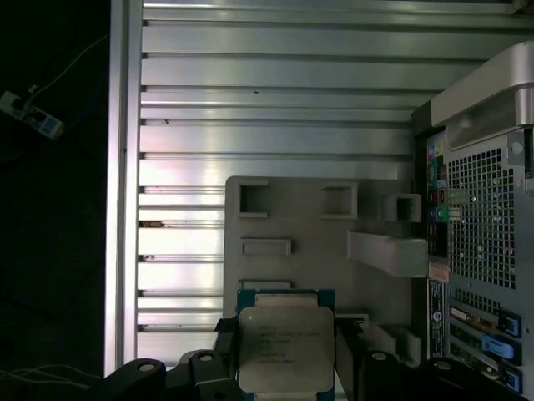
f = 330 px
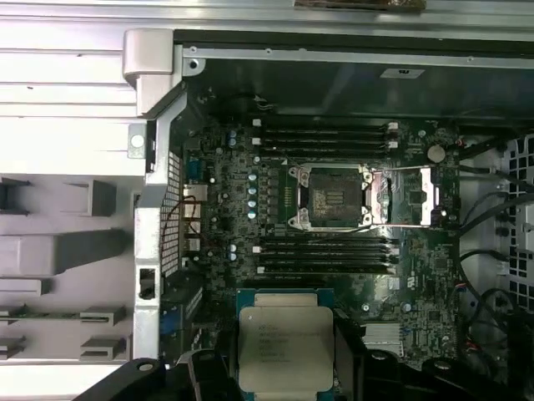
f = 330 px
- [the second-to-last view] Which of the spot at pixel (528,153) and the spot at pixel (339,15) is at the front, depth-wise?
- The spot at pixel (528,153)
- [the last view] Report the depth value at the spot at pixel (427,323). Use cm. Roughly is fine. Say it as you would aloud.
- Thirty-seven centimetres
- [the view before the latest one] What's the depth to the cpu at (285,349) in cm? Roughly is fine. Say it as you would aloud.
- Fourteen centimetres
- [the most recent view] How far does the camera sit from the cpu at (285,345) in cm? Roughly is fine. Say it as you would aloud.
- Fourteen centimetres
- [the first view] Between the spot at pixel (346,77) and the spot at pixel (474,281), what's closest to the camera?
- The spot at pixel (474,281)
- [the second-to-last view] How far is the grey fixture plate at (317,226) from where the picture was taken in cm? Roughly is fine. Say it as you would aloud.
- Thirty-eight centimetres
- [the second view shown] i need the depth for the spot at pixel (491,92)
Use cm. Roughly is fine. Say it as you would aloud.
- Twenty-eight centimetres
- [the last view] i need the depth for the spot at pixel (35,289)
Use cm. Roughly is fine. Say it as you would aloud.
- Thirty-six centimetres
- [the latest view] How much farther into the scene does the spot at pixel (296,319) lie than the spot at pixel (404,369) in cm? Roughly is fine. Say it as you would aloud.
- Four centimetres
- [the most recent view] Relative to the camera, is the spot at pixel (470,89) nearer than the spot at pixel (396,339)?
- Yes
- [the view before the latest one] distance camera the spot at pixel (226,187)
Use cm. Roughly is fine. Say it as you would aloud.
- Thirty-eight centimetres
